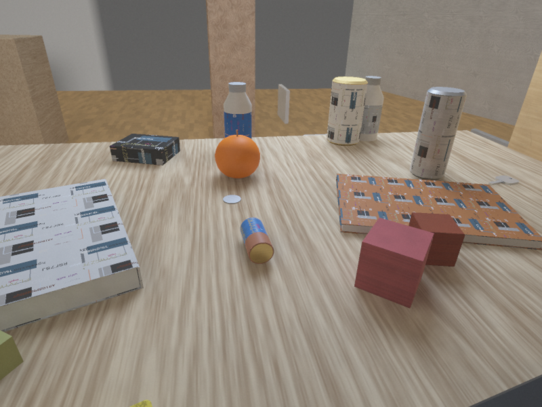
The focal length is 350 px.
Between the coin at (232, 199) and the cube at (442, 238), which is further from where the shot was taken?
Answer: The coin.
Okay, how far behind the book at (433, 197) does the point at (465, 138) sit? (Unit: cm) No need to be exact.
Answer: 28 cm.
Estimate the real-world distance between the cube at (442, 238) and the book at (433, 197). (Unit: cm) No need to be exact.
Answer: 15 cm.
